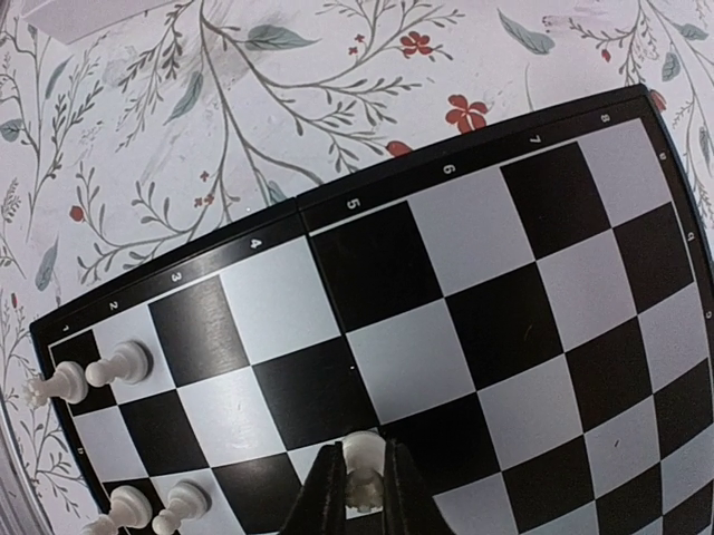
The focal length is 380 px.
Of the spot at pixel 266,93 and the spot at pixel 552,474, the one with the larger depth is the spot at pixel 266,93.
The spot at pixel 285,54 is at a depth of 5.4 inches.
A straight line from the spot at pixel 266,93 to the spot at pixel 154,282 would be 3.3 inches long.
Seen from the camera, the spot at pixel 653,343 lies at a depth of 4.1 inches.
